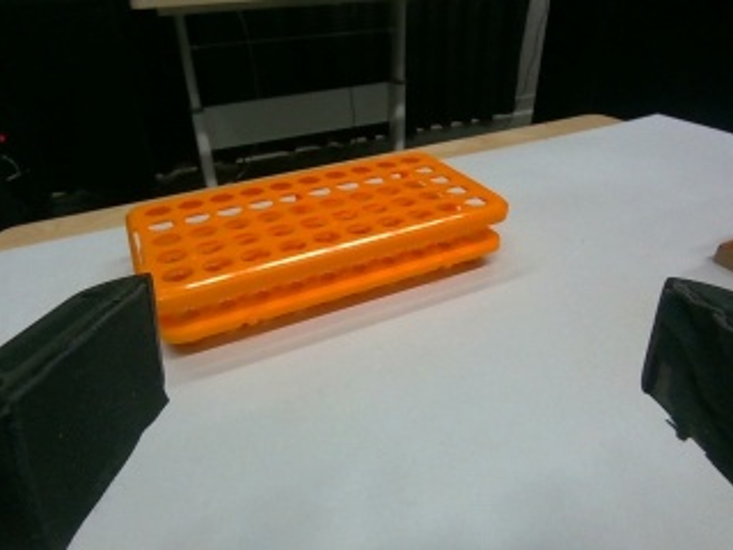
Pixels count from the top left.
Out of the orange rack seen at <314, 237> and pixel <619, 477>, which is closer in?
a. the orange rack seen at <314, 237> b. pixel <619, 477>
b. pixel <619, 477>
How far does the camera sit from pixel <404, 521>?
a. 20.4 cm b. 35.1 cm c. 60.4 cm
a. 20.4 cm
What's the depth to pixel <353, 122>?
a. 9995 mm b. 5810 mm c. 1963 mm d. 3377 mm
c. 1963 mm
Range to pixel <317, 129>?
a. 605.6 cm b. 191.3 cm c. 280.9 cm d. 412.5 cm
b. 191.3 cm
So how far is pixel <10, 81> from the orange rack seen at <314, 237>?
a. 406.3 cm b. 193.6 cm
b. 193.6 cm
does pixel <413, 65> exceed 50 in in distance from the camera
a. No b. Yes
b. Yes
